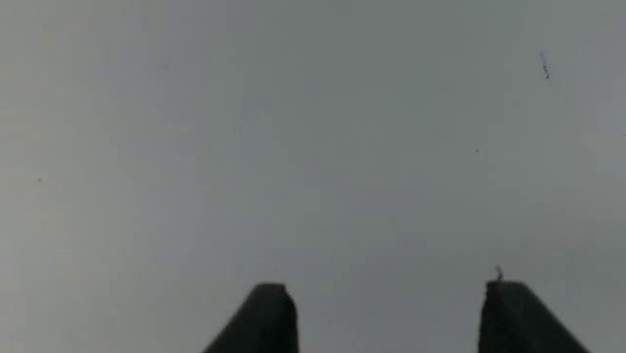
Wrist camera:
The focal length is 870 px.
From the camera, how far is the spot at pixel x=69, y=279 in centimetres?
Roughly 31.5 cm
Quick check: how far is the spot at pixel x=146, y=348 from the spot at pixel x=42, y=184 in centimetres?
Roughly 9.7 cm
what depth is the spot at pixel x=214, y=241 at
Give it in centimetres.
Roughly 31.6 cm
